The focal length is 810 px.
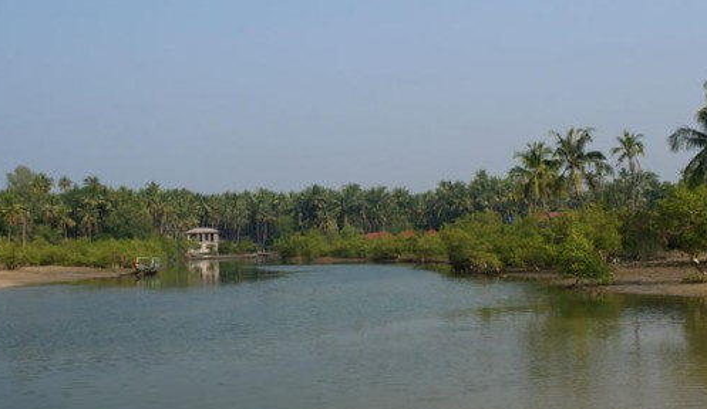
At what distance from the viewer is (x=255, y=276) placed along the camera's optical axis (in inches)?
3125

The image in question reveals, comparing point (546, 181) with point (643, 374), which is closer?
point (643, 374)

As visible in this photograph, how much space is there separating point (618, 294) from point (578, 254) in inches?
215

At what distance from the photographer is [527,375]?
19.5 metres

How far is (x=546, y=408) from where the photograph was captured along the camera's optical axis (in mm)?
15850

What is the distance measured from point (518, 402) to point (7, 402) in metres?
11.2

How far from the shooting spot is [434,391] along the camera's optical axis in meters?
18.0

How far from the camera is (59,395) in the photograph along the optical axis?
18782mm

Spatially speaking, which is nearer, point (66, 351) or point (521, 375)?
point (521, 375)

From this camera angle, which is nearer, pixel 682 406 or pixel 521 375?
pixel 682 406

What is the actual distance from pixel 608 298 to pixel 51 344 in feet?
81.9

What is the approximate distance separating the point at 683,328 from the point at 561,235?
97.2ft

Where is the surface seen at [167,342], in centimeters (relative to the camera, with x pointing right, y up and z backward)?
(-651, -485, -2822)

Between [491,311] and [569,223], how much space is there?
22454 millimetres

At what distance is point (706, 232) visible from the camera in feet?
128

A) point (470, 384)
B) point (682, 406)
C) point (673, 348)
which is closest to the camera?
point (682, 406)

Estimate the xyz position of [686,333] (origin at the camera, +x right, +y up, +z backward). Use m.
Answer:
(10.58, -4.10, -25.73)

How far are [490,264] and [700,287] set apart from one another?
2768cm

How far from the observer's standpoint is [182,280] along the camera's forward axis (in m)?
74.3

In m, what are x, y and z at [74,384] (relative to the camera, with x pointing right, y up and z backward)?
(-7.00, -4.52, -20.25)

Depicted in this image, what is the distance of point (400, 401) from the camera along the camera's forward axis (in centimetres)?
1713

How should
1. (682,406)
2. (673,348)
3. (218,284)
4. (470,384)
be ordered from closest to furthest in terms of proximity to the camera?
(682,406)
(470,384)
(673,348)
(218,284)

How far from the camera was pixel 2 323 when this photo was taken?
35.6 metres
